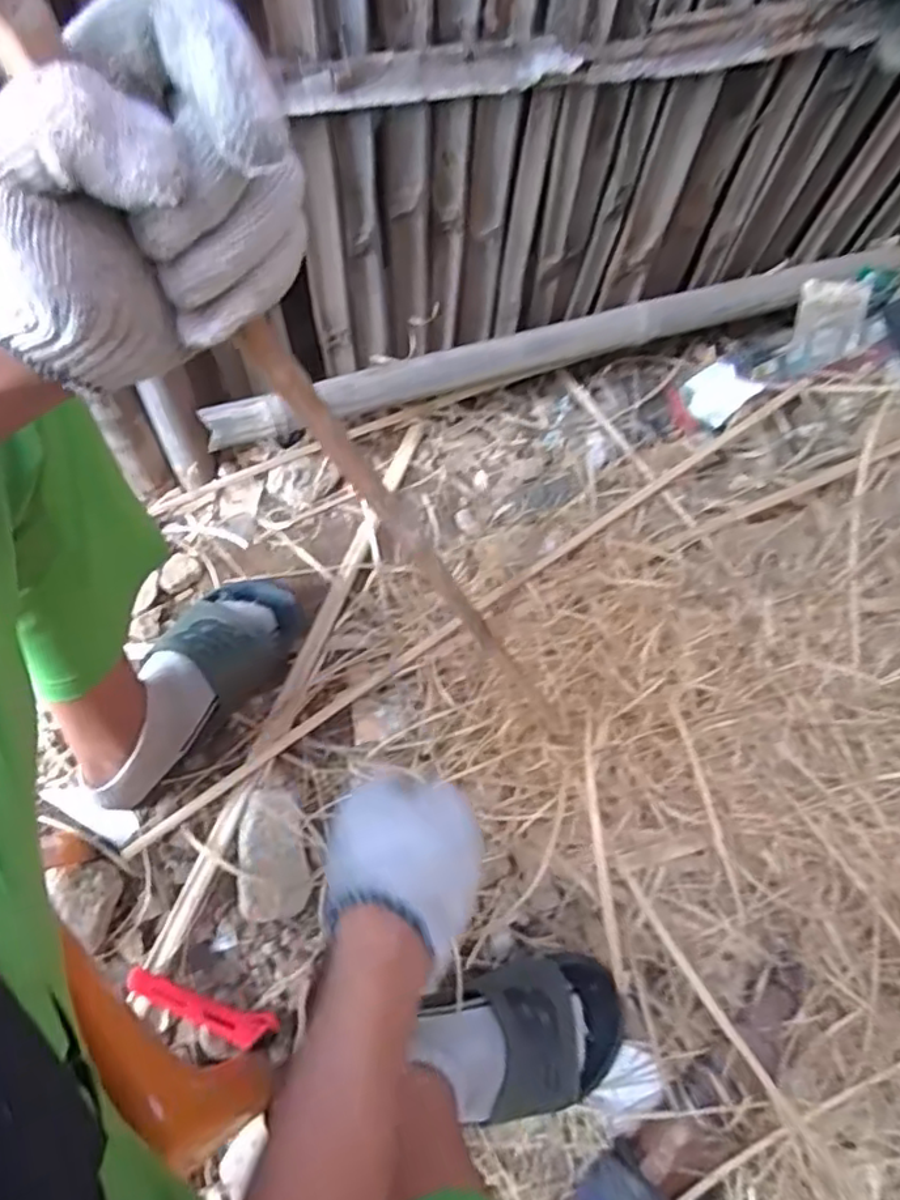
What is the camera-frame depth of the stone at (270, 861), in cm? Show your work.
Edges: (272, 784), (278, 922)
True size across the view ~ 13.5 cm
Size in the image = sqrt((278 - 272)**2 + (922 - 784)**2) = 138 px
Focal length ~ 740 px
Distance from the camera = focal length * true size / size in the image = 740 * 13.5 / 138 = 72.4 cm
